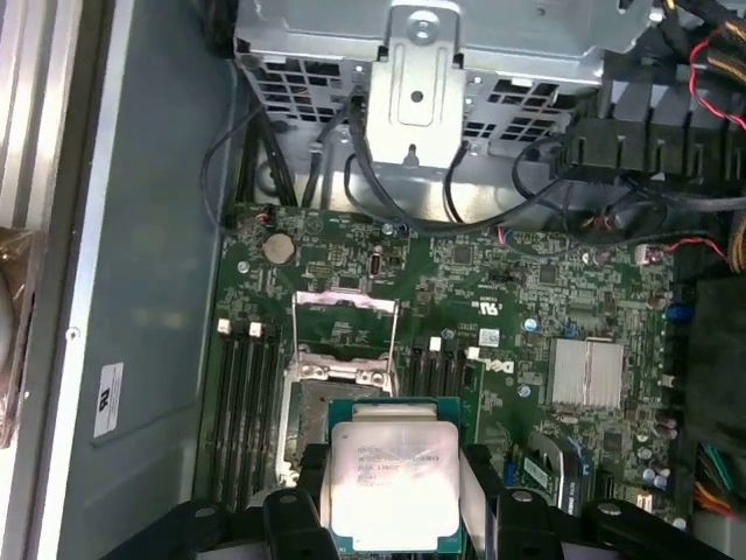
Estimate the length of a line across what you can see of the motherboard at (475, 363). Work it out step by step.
Physical span ≈ 30.3 cm
Endpoints: (207, 355), (661, 370)
Span in the image = √((661 - 207)² + (370 - 355)²) = 454 px
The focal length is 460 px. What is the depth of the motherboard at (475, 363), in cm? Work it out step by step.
Depth = focal length × physical span / span in the image = 460 × 30.3 / 454 = 30.7 cm
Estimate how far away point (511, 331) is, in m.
0.31
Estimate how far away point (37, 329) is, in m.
0.16
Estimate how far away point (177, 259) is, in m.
0.25
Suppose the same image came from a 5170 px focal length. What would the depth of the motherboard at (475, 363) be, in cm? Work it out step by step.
Depth = focal length × physical span / span in the image = 5170 × 30.3 / 454 = 345.0 cm
